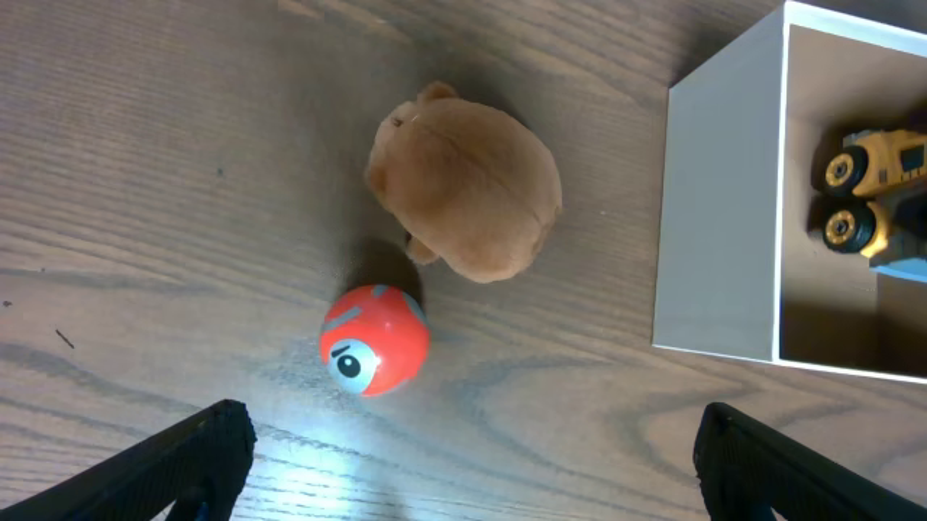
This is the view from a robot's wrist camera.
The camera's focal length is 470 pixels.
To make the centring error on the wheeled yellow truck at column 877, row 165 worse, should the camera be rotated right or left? Left
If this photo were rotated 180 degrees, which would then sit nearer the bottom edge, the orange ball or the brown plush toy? The brown plush toy
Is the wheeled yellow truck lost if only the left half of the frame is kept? Yes
